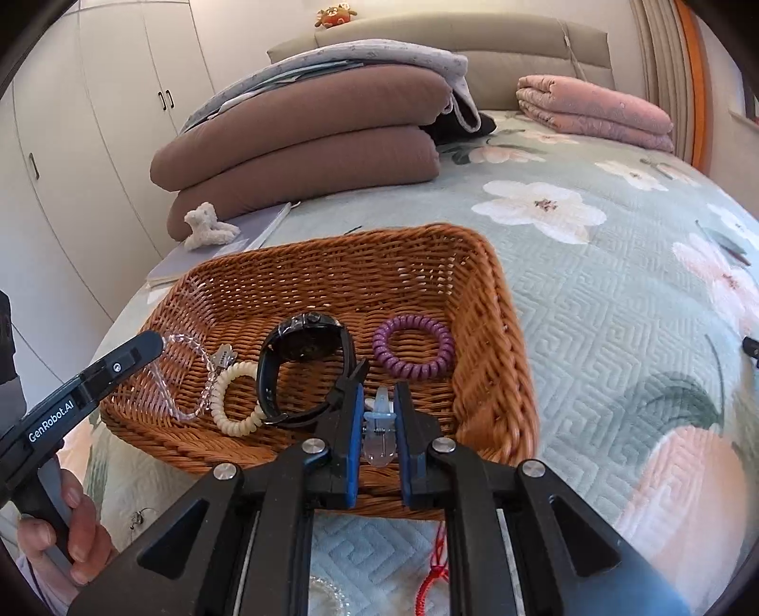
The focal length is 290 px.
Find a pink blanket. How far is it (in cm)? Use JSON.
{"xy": [551, 93], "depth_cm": 64.4}
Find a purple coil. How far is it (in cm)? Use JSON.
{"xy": [402, 368], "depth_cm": 17.1}
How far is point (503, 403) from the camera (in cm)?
10.6
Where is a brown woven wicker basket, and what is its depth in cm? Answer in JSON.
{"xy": [444, 272], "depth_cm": 21.1}
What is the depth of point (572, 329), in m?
0.189
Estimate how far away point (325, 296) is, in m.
0.241
